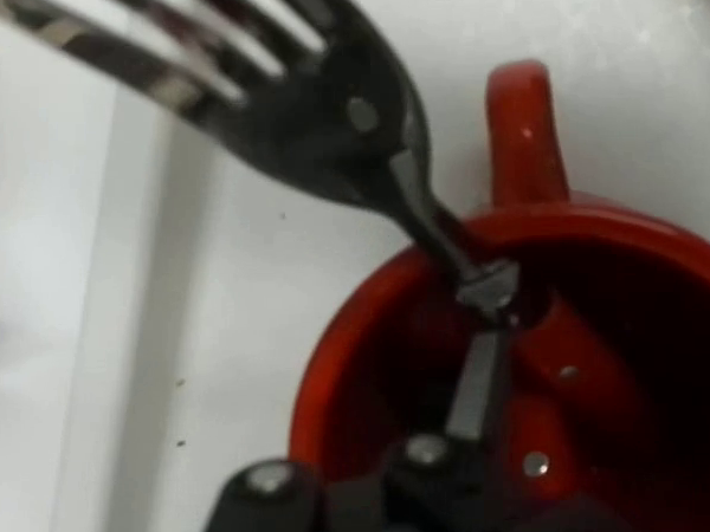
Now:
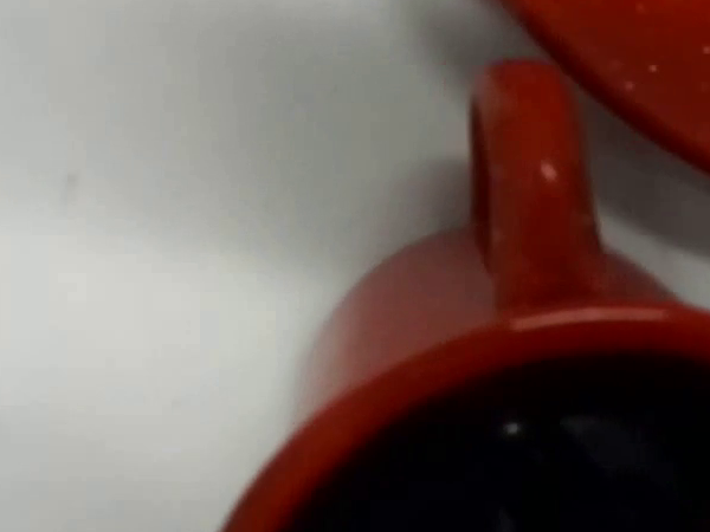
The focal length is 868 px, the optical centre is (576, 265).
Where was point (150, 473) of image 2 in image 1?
hidden
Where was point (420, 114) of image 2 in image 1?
out of view
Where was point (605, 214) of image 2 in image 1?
out of view
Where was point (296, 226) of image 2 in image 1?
hidden
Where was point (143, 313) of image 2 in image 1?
hidden
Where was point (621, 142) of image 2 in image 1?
out of view
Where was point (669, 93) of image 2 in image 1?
out of view
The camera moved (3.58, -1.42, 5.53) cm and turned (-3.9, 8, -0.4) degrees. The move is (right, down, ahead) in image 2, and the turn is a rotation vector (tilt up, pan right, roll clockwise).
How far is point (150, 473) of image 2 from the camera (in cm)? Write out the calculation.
Match in image 1: hidden, so can't triangulate
Depth by eye ≈ 16.9 cm
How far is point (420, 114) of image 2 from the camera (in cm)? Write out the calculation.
Match in image 1: out of view, so can't triangulate
Depth by eye ≈ 16.4 cm
